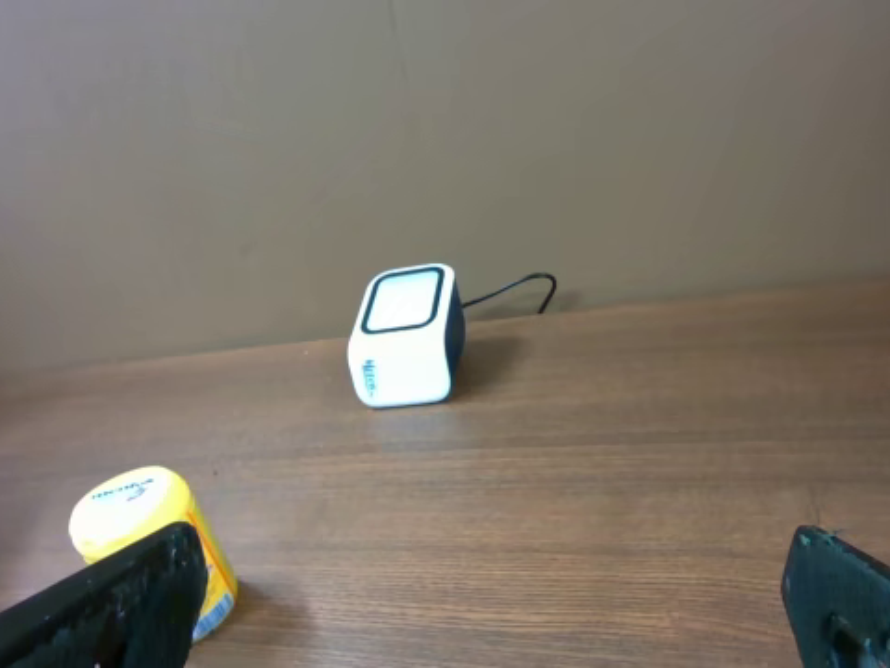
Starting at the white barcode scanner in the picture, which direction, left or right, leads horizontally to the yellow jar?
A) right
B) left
B
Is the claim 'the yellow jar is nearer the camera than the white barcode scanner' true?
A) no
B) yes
B
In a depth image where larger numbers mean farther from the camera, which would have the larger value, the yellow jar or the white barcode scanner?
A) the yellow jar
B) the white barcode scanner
B
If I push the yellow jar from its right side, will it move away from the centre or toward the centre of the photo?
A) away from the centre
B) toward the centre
A
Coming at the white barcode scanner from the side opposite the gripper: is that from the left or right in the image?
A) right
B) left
B
